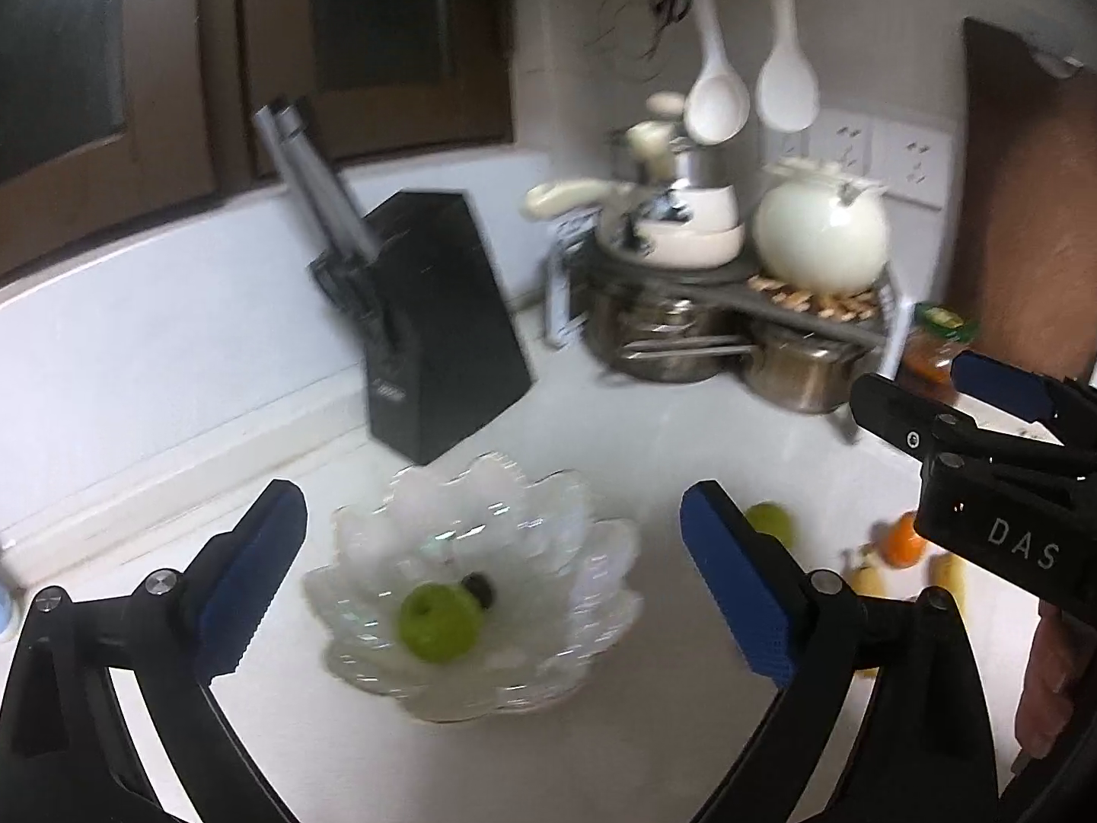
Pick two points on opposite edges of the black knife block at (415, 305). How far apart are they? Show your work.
Physical size ≈ 23.0 cm
Edges: (379, 205), (463, 438)
Apparent size = √((463 − 379)² + (438 − 205)²) = 248 px
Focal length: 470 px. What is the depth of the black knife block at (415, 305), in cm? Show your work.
Depth = focal length × physical size / apparent size = 470 × 23.0 / 248 = 43.6 cm
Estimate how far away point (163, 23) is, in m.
0.24
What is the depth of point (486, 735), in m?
0.20
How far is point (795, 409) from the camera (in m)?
0.44
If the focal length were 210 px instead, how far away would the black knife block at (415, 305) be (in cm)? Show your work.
Depth = focal length × physical size / apparent size = 210 × 23.0 / 248 = 19.5 cm
